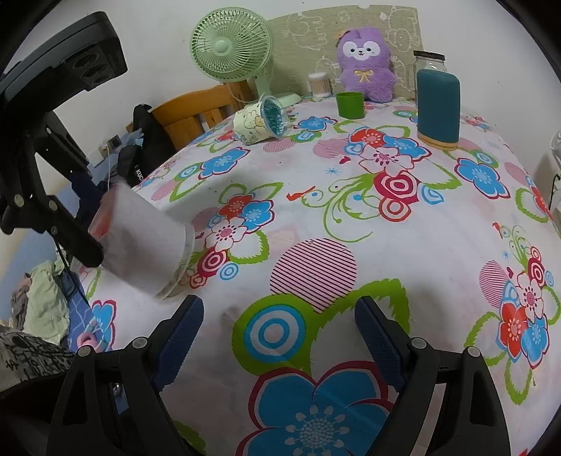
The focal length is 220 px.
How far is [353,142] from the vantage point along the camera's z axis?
0.844ft

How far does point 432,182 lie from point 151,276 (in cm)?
26.2

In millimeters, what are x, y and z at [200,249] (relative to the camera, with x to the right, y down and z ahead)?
(-71, 9, 188)

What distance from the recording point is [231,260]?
0.558ft

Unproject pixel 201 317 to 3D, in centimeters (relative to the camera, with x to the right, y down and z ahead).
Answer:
(-4.3, 4.4, 11.1)

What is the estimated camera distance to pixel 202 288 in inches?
6.23

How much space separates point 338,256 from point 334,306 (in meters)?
0.038

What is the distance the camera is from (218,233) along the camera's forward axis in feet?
0.646

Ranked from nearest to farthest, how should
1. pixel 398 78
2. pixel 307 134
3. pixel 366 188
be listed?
1. pixel 366 188
2. pixel 307 134
3. pixel 398 78

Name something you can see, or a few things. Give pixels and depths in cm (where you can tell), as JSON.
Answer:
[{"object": "cartoon-print cup", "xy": [259, 121], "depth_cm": 28.5}, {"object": "green fan", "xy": [231, 46]}, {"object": "wooden chair", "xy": [196, 112], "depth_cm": 73.2}]

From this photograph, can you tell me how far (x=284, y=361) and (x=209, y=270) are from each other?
96 millimetres

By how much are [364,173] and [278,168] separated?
0.336 ft

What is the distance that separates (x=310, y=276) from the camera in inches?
5.60

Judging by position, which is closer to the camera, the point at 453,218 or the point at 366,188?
the point at 453,218

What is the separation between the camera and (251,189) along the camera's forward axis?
0.236 metres

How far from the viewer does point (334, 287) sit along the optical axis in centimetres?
13.2

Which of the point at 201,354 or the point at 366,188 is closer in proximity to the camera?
the point at 201,354

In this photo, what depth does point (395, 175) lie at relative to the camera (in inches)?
7.55
